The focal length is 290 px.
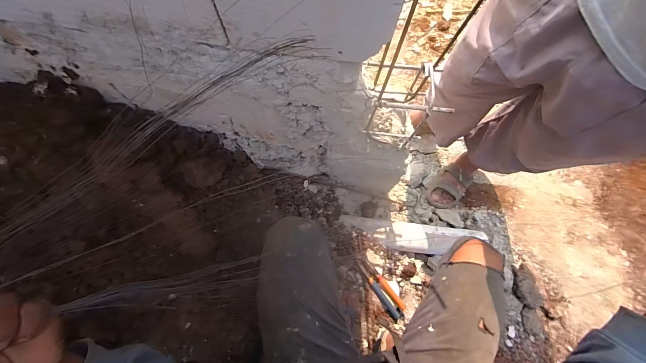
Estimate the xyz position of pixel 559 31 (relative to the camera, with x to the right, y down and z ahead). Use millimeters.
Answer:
(339, -215, 410)

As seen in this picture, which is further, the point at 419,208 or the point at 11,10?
the point at 419,208

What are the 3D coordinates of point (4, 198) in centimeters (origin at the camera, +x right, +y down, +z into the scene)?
(-58.0, 3.1, 52.1)

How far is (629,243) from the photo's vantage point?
971 millimetres

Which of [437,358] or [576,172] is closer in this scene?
[437,358]

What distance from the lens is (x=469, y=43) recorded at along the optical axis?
58.2 centimetres

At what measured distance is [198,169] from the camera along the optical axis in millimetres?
614

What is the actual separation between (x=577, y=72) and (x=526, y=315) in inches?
30.82

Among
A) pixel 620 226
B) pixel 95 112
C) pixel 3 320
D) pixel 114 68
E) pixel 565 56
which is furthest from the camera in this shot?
pixel 620 226

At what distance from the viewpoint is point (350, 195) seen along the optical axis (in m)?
0.913

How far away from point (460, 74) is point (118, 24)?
0.651 m

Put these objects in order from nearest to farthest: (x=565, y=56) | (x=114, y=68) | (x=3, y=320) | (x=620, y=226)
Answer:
(x=3, y=320) → (x=565, y=56) → (x=114, y=68) → (x=620, y=226)

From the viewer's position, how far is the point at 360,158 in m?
0.692

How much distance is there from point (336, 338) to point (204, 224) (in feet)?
1.129

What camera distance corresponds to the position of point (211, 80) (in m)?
0.509

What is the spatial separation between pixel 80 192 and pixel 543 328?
4.173 feet

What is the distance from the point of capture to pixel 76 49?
475mm

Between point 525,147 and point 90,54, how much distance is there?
2.909 feet

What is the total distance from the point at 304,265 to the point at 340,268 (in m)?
0.367

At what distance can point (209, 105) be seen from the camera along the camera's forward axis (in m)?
0.591

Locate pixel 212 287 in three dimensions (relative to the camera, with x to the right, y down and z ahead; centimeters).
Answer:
(-23.1, 22.1, 59.4)

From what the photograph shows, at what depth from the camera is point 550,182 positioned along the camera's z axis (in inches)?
41.98

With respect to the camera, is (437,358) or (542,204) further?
(542,204)
